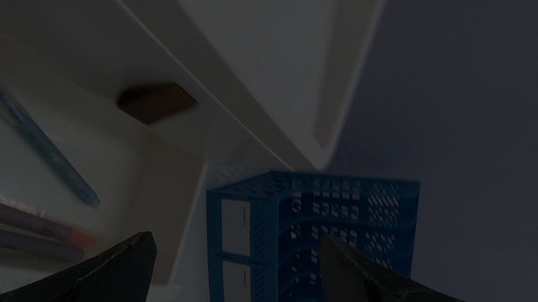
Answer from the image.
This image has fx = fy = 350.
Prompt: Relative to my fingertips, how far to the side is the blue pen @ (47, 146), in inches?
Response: 5 inches left

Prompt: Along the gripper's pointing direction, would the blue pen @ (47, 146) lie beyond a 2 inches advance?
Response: Yep

